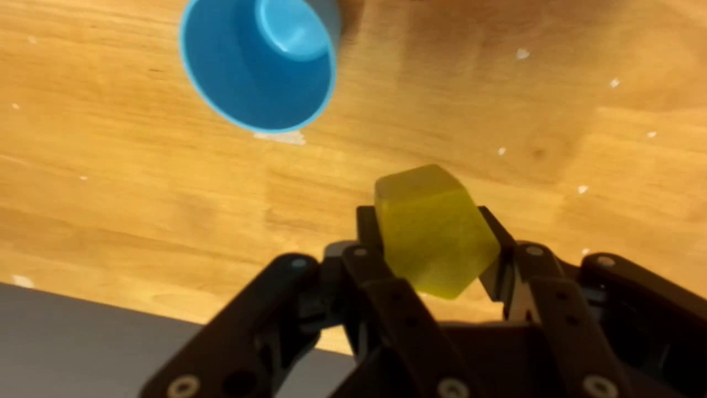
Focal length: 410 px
Report the depth value at pixel 548,177. In mm, please. Format: JSON -> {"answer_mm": 313}
pixel 559,317 vs the yellow block at 437,238, which is further away
Format: JSON -> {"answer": "yellow block at 437,238"}
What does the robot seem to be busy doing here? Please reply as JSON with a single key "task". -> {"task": "holding a yellow block above a wooden table near a blue cup"}
How far is the yellow block at 437,238 located from pixel 578,129? In mm, please. Format: JSON -> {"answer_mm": 209}
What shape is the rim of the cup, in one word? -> Round
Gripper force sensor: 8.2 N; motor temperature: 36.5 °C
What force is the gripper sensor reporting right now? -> The gripper force sensor reads 8.2 N.
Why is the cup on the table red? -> The cup is actually blue, not red.
